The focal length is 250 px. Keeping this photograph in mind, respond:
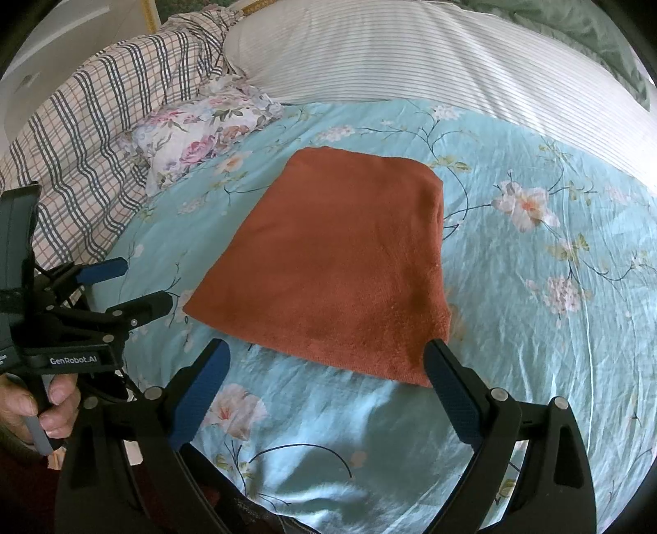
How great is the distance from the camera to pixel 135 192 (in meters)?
0.51

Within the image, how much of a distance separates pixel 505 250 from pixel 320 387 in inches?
9.56

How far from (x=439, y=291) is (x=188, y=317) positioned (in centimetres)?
26.3

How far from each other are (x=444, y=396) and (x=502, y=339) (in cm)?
13.1

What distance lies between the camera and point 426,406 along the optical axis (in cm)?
16.2

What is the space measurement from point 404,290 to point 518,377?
4.84 inches

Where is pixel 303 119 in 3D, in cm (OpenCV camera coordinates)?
(-5.5, -37.5, 54.5)

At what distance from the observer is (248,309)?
0.22 metres

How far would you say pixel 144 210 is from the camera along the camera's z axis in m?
0.49

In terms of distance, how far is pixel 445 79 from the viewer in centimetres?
38.4

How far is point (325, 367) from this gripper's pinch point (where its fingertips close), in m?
0.09

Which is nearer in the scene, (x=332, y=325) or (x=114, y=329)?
(x=114, y=329)

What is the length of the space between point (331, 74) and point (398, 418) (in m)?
0.70

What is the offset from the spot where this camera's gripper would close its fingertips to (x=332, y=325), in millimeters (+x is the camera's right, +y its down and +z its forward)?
(4, 6, 67)

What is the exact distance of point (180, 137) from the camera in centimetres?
51.4

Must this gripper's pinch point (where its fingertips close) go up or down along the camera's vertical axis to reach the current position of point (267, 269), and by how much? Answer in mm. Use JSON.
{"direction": "up", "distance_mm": 38}

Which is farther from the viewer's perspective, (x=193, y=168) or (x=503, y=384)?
(x=193, y=168)

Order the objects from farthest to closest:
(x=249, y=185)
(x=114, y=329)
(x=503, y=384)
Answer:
(x=249, y=185) → (x=503, y=384) → (x=114, y=329)

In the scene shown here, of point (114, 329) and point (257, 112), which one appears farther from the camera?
point (257, 112)

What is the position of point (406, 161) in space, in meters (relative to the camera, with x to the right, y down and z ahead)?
(0.110, -0.149, 0.310)

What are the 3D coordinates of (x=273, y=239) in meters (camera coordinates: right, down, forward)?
(-0.055, -0.034, 0.262)

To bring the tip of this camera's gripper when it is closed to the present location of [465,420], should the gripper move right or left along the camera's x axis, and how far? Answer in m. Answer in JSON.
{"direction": "right", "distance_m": 0.048}

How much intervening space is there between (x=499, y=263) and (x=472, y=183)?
161 mm

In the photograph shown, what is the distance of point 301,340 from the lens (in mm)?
194

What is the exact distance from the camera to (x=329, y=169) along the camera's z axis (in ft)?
1.10

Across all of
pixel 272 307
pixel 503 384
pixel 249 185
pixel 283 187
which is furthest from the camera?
pixel 249 185

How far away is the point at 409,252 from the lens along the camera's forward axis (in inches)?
8.62
